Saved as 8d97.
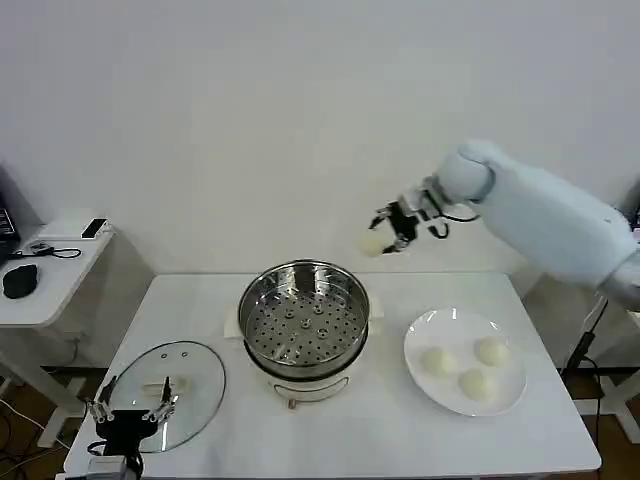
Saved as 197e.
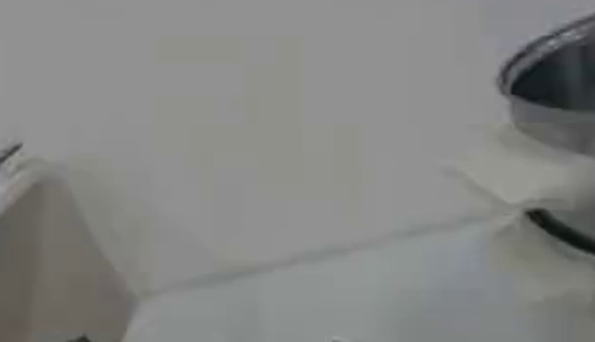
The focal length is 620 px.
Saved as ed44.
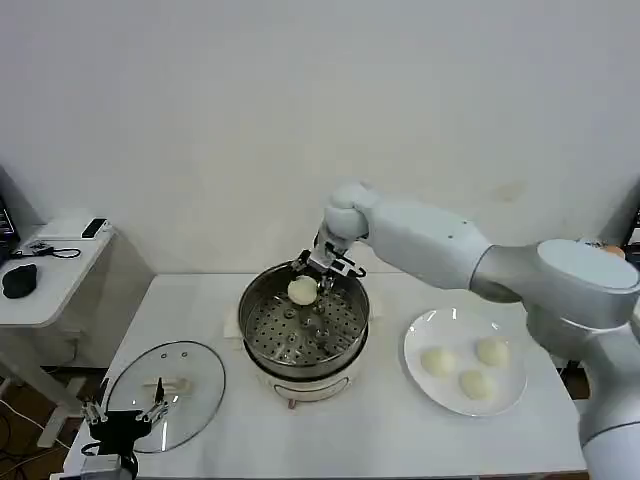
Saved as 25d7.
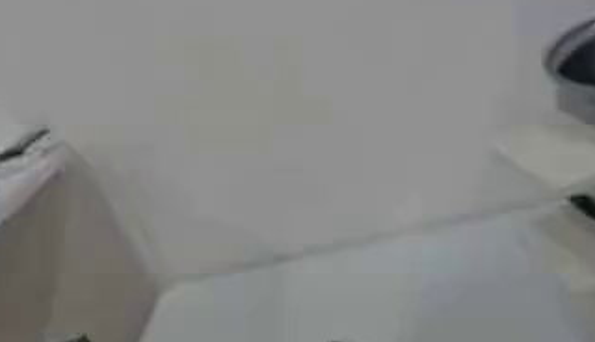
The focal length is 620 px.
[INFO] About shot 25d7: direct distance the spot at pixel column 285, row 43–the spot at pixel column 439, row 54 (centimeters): 15.7
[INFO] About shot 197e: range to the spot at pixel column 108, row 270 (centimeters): 73.7
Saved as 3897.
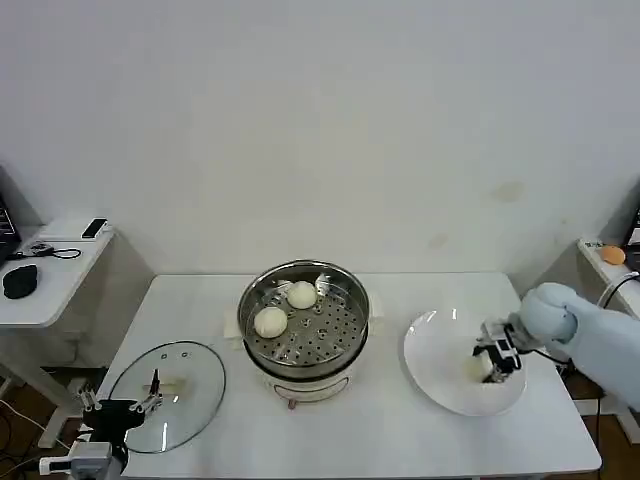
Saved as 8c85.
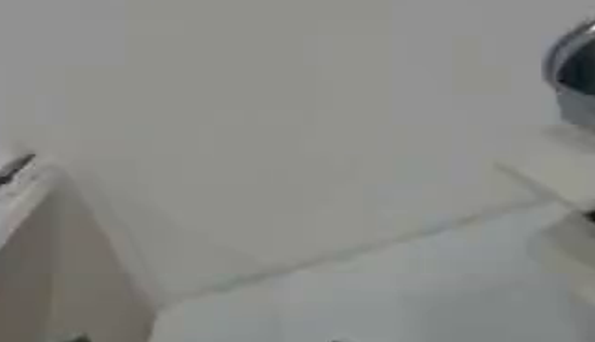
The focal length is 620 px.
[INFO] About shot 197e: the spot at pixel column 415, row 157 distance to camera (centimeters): 70.7
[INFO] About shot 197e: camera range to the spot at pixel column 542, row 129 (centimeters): 35.6
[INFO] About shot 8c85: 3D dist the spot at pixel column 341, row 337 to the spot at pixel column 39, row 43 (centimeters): 43.8
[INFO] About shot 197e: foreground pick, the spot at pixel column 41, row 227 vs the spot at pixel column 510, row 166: spot at pixel column 510, row 166
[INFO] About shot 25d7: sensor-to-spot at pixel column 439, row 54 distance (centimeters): 67.0
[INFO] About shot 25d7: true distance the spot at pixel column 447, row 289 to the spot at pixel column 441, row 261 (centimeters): 5.1
